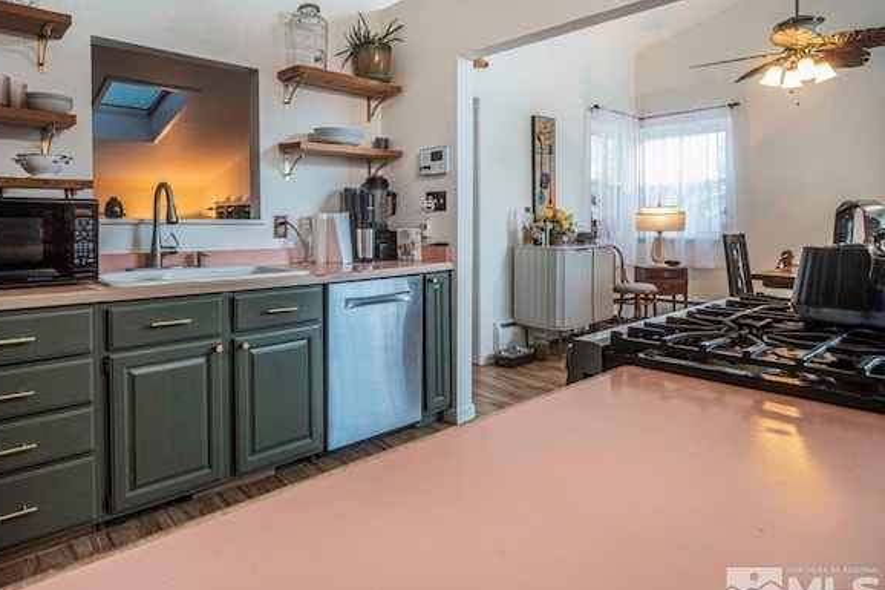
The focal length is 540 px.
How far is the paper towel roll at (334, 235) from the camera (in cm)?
299.2
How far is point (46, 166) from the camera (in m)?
2.078
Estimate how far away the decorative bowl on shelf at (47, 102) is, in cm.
210.4
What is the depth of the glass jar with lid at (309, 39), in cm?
303.1
